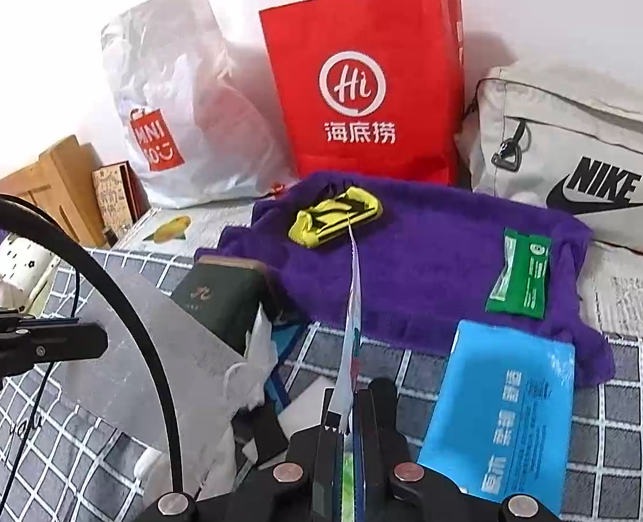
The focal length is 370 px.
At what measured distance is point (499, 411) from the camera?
175mm

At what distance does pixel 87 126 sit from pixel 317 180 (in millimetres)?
775

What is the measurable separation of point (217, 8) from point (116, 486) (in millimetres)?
699

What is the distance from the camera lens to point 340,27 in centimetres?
36.3

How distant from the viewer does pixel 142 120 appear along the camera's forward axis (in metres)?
0.44

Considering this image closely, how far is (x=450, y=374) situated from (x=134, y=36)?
1.667ft

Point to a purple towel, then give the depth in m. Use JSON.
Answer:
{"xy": [424, 265], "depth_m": 0.360}

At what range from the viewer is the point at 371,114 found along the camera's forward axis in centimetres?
42.1

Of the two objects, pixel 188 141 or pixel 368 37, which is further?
pixel 188 141

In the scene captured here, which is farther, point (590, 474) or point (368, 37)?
point (368, 37)

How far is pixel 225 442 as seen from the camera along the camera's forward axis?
0.22 metres

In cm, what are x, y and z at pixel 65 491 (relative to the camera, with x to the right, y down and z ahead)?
(-23.9, 19.4, 21.9)

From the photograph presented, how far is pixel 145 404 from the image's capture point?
0.591 feet

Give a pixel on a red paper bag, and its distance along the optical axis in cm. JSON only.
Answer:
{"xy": [364, 87], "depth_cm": 40.3}

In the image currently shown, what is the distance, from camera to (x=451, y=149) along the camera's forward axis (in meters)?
0.42

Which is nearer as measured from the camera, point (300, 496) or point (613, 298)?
point (300, 496)

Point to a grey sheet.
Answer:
(150, 319)

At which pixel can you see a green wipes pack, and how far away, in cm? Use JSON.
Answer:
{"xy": [522, 274], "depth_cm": 31.8}

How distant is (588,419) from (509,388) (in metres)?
0.10

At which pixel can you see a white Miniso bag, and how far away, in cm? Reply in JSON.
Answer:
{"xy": [174, 99], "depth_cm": 41.8}

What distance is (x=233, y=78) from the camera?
481mm

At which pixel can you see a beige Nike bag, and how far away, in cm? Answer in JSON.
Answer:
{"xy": [590, 164], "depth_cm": 31.6}

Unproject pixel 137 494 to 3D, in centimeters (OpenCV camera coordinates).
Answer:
(-15.2, 17.8, 21.9)
